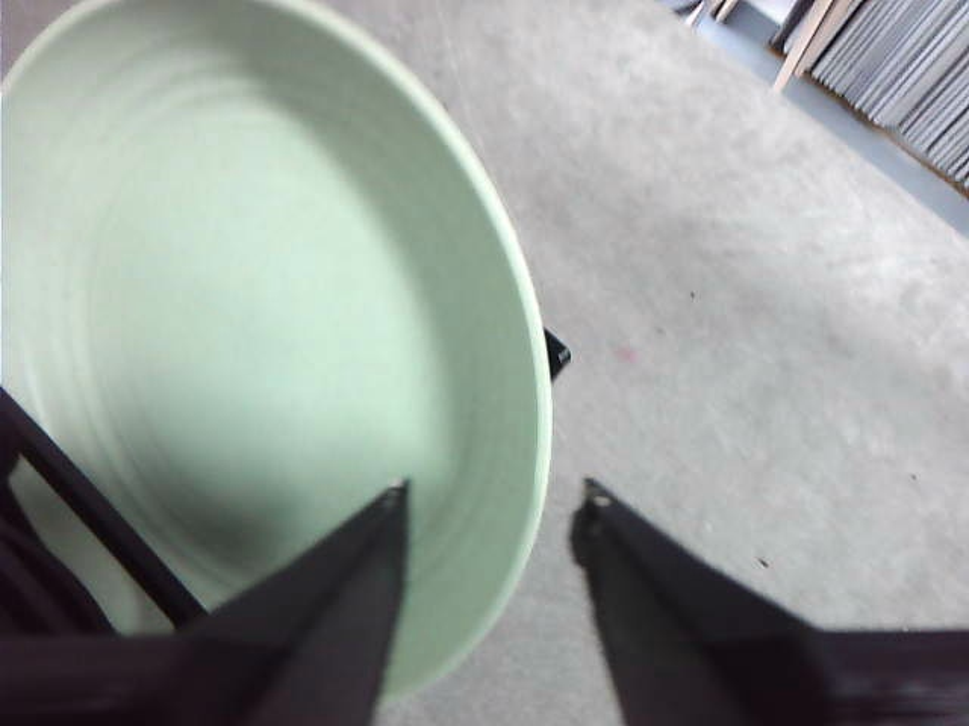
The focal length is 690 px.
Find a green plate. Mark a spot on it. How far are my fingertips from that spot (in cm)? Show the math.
Where the fingertips would meet: pixel (495, 502), depth: about 13.3 cm
Green plate: pixel (259, 333), depth: about 21.0 cm
Forward = object depth - fingertip depth = 21.0 - 13.3 = 7.7 cm
Right of the fingertips: about -7.2 cm
Down from the fingertips: about -3.6 cm
Straight-line distance = sqrt(forward^2 + right^2 + down^2) = sqrt(7.7^2 + (-7.2)^2 + (-3.6)^2) = 11.1 cm
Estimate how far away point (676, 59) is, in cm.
67.5
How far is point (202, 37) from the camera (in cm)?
17.9
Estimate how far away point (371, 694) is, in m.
0.104
